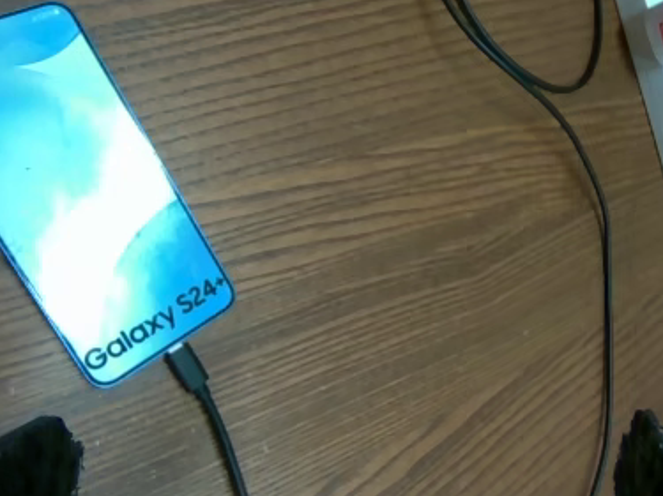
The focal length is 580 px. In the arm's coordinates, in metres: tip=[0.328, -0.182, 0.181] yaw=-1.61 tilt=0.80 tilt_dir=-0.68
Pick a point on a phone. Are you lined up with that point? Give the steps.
Phone: at (6, 85)
Where the gripper would land if it went straight down: (131, 376)
Error right in the image ≈ -0.059 m
Error up in the image ≈ 0.120 m
Image right, in the arm's axes = (cos(yaw), sin(yaw)) = (cos(-1.61), sin(-1.61)) = (-0.039, -0.999)
Image up, in the arm's axes = (-sin(yaw), cos(yaw)) = (0.999, -0.039)
Move = error right × image right + error up × image up = -0.059 × (-0.039, -0.999) + 0.120 × (0.999, -0.039) = (0.122, 0.054) m
Target = tip + move = (0.328, -0.182) + (0.122, 0.054) = (0.450, -0.128) m
Length of the move = √(0.122² + 0.054²) = 0.133 m
Lined up (within 0.02 m)? 0.133 ≥ 0.02, so no
